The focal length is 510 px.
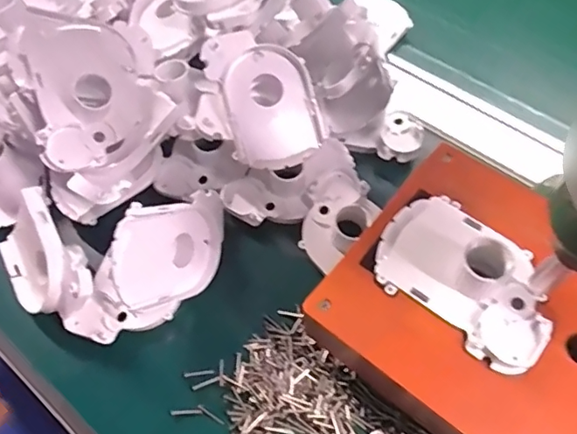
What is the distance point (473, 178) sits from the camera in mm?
324

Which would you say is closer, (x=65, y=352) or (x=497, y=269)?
(x=497, y=269)

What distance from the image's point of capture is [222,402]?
0.330m

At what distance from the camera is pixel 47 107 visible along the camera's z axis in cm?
34.1

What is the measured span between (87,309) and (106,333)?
0.024 meters

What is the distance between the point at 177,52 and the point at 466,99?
29.0cm

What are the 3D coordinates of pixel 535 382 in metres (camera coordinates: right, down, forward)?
(0.127, 0.085, 0.263)

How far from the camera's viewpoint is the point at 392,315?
28.5cm

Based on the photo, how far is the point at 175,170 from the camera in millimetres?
411

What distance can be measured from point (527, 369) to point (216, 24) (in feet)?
1.006

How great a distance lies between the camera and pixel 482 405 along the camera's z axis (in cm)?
26.3

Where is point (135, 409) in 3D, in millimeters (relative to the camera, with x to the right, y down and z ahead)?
(-99, 124, 330)

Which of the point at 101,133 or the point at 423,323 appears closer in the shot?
the point at 423,323

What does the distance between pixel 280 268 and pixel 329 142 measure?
0.106 metres

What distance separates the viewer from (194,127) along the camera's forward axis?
37.1 centimetres

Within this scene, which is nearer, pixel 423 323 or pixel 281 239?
pixel 423 323

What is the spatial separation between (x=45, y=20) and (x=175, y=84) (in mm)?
96

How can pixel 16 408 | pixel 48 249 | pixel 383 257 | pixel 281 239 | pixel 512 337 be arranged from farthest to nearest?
pixel 16 408
pixel 281 239
pixel 48 249
pixel 383 257
pixel 512 337

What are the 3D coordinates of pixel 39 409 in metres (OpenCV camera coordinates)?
(-0.306, 0.237, 0.628)

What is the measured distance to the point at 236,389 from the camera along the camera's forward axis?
332mm

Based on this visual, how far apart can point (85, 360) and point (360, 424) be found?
0.187m

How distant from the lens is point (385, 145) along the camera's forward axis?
15.90 inches

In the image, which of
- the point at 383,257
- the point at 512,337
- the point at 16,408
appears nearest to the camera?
the point at 512,337
